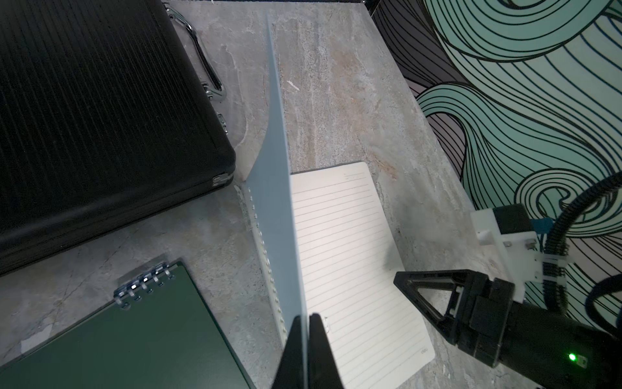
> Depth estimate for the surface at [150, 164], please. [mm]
170
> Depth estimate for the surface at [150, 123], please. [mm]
178
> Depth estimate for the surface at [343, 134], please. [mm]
332
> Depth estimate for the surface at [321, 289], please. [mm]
253
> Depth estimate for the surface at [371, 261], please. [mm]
288
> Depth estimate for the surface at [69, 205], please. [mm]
147
